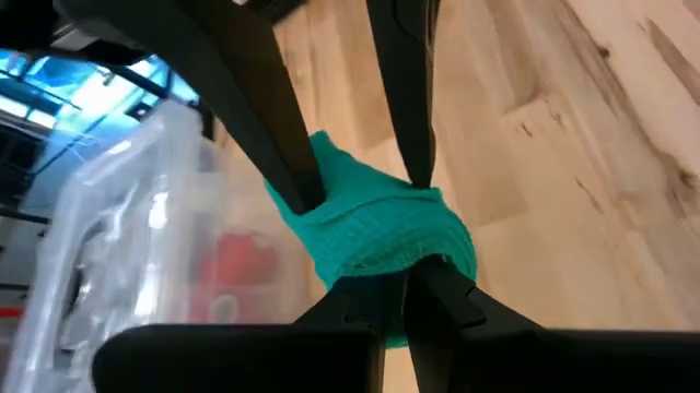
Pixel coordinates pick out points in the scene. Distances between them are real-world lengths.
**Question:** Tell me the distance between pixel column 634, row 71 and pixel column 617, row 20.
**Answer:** ~50 mm.

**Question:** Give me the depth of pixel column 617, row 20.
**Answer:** ~269 mm.

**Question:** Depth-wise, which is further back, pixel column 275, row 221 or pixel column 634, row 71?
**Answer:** Pixel column 275, row 221.

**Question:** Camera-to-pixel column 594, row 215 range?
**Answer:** ~235 mm.

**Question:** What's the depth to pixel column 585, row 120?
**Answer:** ~258 mm.

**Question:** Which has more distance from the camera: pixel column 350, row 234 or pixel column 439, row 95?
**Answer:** Pixel column 439, row 95.

